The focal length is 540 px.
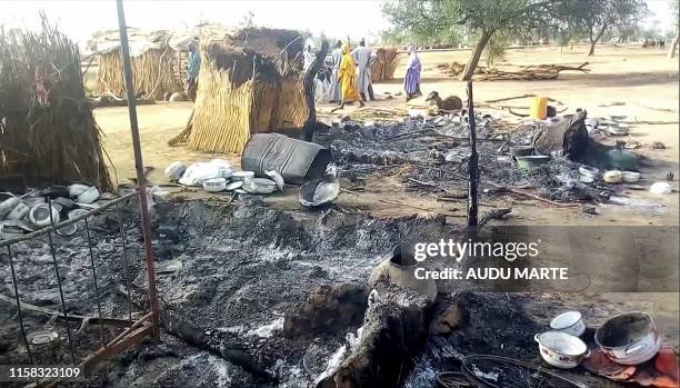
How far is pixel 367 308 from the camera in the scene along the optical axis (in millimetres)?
3268

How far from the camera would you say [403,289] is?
343cm

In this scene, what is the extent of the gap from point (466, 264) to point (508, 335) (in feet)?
3.24

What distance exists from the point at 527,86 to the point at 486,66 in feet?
13.7

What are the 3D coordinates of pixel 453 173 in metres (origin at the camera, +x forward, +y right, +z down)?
(7.00, 1.49, -0.26)

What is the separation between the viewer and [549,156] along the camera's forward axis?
7.61 metres

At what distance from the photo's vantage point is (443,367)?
3062 mm

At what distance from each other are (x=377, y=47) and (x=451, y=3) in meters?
5.38

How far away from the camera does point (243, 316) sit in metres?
3.60

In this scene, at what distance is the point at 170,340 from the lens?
10.8ft

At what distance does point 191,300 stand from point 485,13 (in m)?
13.8

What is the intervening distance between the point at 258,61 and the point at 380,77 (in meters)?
11.9

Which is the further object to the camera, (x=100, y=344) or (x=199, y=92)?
(x=199, y=92)

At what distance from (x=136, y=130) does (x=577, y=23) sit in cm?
1680

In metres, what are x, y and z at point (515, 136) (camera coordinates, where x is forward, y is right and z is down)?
(9.27, 3.03, -1.00)

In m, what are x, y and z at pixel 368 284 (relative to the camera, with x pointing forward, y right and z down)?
(3.58, 0.19, 0.60)

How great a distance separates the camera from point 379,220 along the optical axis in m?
5.07

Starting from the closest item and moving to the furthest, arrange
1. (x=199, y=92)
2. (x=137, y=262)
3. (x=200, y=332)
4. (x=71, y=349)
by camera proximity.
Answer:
(x=71, y=349) < (x=200, y=332) < (x=137, y=262) < (x=199, y=92)

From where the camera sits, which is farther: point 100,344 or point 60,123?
point 60,123

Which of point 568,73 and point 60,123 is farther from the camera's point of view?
point 568,73

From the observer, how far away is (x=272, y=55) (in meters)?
8.82

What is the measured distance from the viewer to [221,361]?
10.1ft

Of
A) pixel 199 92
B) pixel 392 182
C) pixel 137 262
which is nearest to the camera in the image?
pixel 137 262
